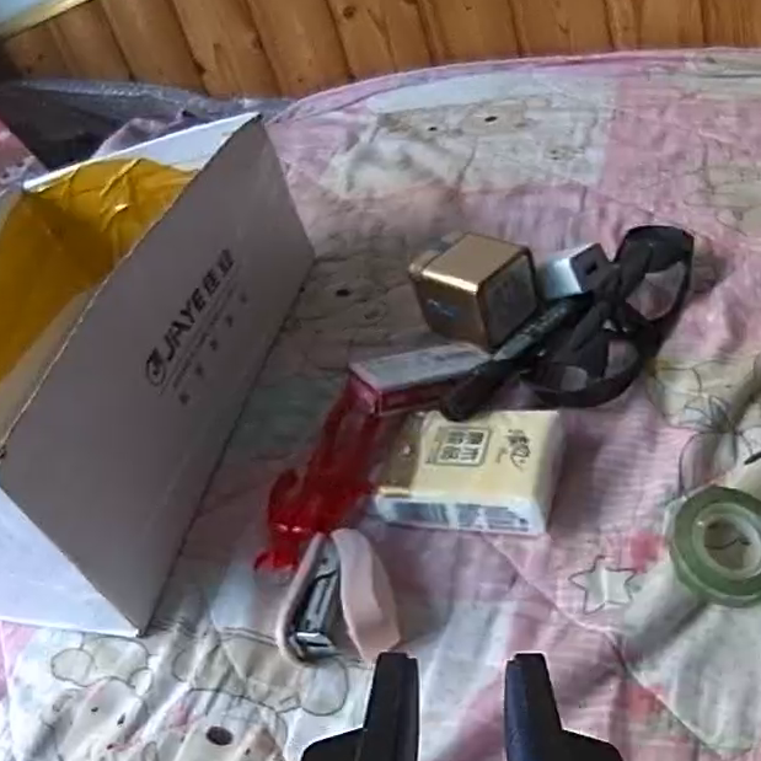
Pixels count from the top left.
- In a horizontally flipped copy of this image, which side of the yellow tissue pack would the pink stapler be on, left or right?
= right
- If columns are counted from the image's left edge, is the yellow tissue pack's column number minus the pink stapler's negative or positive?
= positive
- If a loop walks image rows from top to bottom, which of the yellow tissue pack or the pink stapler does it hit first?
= the yellow tissue pack
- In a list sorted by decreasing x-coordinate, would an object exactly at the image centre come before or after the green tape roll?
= after
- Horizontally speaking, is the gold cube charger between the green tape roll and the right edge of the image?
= no
